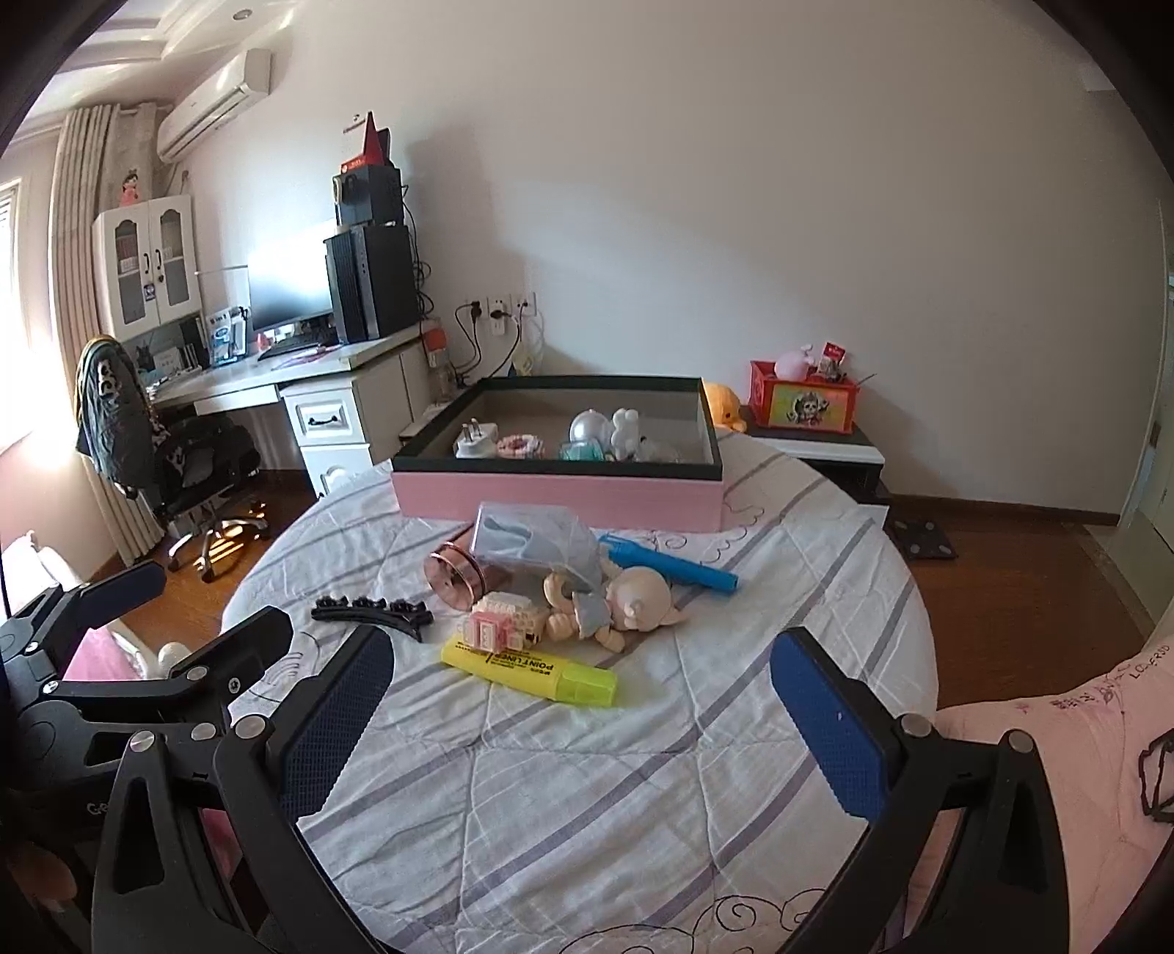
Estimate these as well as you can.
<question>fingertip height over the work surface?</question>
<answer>The drop is 10.8 centimetres.</answer>
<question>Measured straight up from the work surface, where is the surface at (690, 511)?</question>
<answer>It's 1.6 centimetres up.</answer>
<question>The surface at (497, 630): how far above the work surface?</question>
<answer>Its height is 2.7 centimetres.</answer>
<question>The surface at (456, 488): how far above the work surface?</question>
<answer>It's 2.9 centimetres up.</answer>
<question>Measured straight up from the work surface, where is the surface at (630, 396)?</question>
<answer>Its height is 3.3 centimetres.</answer>
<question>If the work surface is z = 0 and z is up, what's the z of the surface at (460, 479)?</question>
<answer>It's 3.8 centimetres up.</answer>
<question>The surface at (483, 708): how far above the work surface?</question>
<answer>It's 0.0 centimetres up.</answer>
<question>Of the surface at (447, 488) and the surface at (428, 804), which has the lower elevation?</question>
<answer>It's the surface at (428, 804).</answer>
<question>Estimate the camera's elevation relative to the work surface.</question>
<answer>The camera is at 20.6 centimetres.</answer>
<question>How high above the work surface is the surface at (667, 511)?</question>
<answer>It's 1.6 centimetres up.</answer>
